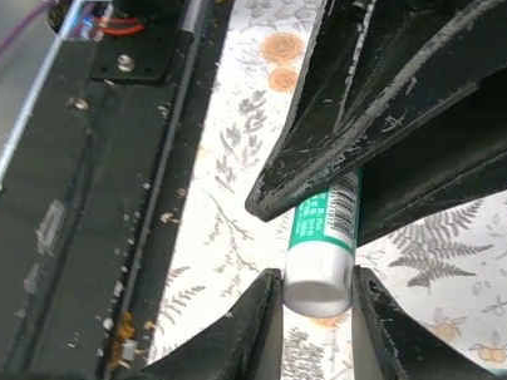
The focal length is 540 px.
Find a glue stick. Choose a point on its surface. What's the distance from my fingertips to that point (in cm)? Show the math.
Where the fingertips would meet: pixel (317, 281), depth ≈ 14.9 cm
Glue stick: pixel (320, 257), depth ≈ 14.3 cm
Ahead = object depth − fingertip depth = 14.3 − 14.9 = -0.6 cm
Right of the fingertips ≈ 0.1 cm
Down from the fingertips ≈ -0.7 cm
Total distance = √(ahead² + right² + down²) = √((-0.6)² + 0.1² + (-0.7)²) = 0.9 cm
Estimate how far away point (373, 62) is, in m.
0.157
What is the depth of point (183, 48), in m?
0.505
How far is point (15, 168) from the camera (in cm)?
43.6
